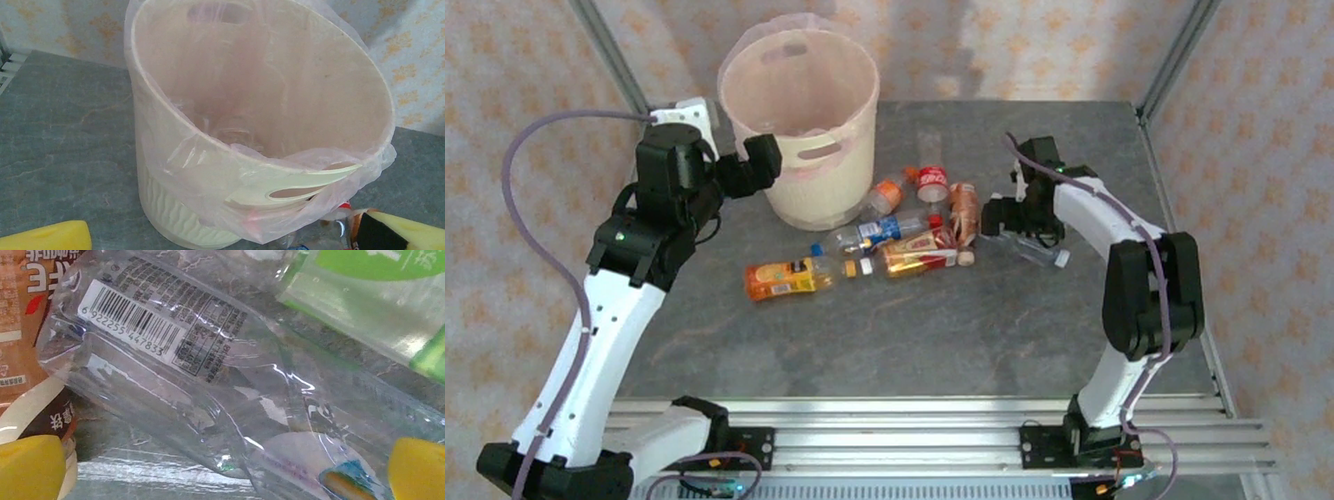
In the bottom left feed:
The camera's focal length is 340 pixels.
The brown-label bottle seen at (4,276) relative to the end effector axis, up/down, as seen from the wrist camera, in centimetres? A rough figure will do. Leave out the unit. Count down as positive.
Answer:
-4
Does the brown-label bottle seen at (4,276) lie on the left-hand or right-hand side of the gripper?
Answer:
left
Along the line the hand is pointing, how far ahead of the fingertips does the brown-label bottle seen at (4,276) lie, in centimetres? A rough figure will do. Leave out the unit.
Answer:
3
